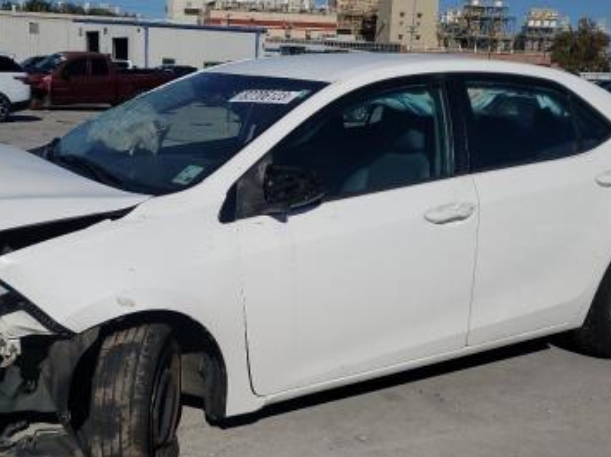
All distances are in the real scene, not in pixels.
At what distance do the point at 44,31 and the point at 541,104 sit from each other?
4750cm

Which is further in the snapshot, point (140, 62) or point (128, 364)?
point (140, 62)

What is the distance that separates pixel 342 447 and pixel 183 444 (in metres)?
0.73

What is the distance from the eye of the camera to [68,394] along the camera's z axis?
3.09 meters

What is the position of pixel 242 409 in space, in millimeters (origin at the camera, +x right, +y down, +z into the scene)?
(-267, 768, 3585)

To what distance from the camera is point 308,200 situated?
3.48 metres

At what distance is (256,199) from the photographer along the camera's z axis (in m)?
3.50

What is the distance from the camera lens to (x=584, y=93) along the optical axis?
4.90 meters

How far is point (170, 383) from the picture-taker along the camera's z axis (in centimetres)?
339

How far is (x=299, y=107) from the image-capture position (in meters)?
3.79

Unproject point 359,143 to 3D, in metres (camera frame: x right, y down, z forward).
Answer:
(0.24, -0.38, 3.95)

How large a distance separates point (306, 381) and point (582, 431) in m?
1.47

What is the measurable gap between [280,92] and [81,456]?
1.85 m

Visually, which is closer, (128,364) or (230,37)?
(128,364)

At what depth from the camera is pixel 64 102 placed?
27.1 metres

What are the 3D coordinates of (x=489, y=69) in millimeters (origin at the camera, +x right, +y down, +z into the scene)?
(922, -794, 4471)

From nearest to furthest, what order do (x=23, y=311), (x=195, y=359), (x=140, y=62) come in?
(x=23, y=311)
(x=195, y=359)
(x=140, y=62)

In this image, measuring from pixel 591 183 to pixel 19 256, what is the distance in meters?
3.01

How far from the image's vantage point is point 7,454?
3249mm

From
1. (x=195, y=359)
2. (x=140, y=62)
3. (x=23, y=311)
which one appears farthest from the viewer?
(x=140, y=62)

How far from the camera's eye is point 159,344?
3221mm

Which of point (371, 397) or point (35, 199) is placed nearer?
point (35, 199)

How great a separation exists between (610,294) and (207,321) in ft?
8.54
